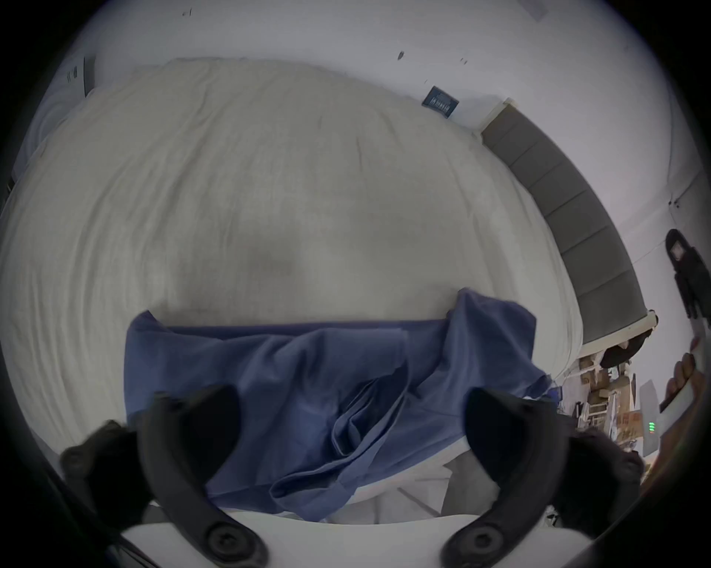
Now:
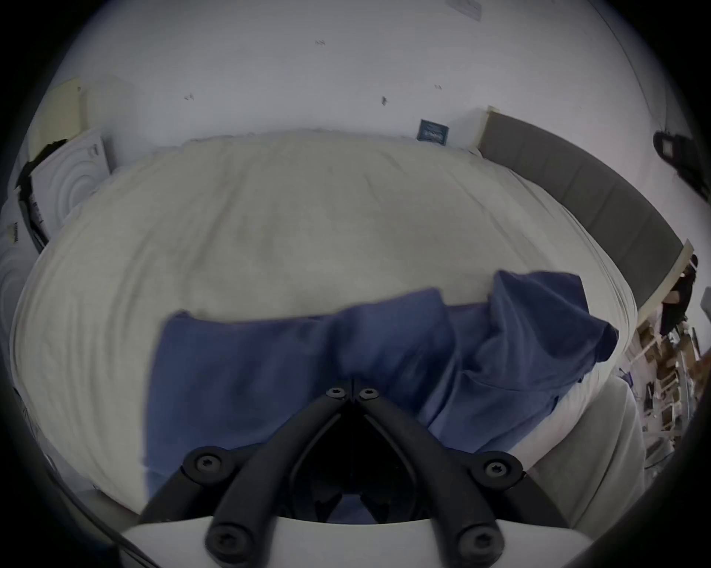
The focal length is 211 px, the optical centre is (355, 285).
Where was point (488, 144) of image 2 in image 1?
[493, 132]
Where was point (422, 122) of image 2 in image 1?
[434, 89]
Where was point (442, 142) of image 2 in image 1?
[447, 115]
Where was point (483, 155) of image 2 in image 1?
[483, 141]
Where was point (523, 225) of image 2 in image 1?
[501, 234]
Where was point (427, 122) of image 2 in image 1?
[439, 91]
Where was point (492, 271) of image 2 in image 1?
[458, 287]
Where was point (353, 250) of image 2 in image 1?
[326, 239]
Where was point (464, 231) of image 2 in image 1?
[444, 232]
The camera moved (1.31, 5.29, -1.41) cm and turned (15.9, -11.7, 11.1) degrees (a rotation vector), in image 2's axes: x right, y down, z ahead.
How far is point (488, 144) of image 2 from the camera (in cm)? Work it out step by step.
In image 1: (493, 132)
Lens distortion: too large to triangulate
Depth ≈ 81.0 cm
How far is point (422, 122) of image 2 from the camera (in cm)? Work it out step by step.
In image 1: (434, 89)
Lens distortion: too large to triangulate
Depth ≈ 87.1 cm
